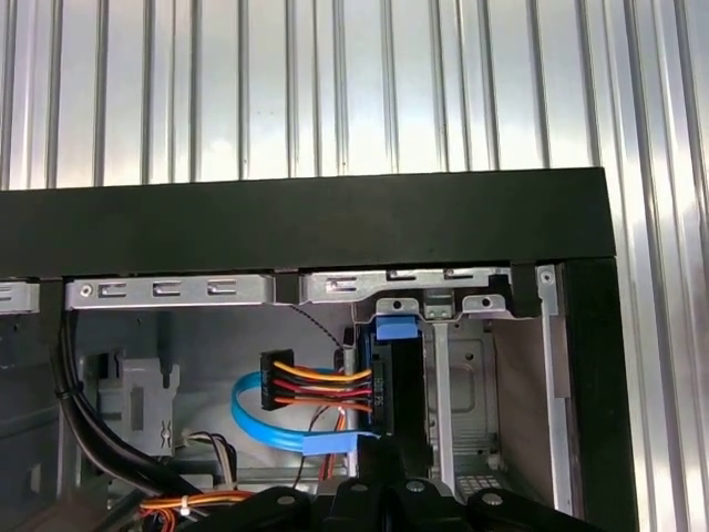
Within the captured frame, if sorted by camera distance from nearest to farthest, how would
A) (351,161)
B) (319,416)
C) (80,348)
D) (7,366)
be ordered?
(7,366)
(80,348)
(319,416)
(351,161)

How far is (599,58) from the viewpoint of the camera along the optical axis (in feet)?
1.163

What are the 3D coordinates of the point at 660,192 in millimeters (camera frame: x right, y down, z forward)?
(241, -62, 341)

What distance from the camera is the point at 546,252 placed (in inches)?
6.45

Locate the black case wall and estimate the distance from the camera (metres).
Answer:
[309,222], 0.168 metres

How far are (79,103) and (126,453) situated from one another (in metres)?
0.298

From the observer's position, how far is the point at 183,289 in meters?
0.171

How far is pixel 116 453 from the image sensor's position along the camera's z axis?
0.217 metres

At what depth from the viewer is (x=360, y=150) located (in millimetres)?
353

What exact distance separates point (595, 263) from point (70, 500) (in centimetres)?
27.4

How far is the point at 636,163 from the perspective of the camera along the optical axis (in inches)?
13.56

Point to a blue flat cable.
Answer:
[277,436]

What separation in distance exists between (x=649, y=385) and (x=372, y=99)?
309 mm

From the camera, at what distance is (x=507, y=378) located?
0.288m

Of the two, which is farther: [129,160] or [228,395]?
[129,160]

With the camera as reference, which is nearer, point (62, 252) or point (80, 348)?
point (62, 252)

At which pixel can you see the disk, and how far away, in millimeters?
[402, 388], 180 millimeters

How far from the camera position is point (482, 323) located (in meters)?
0.329

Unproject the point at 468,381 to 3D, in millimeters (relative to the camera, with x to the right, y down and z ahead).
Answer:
(84, 83, 326)

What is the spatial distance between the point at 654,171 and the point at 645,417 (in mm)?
190
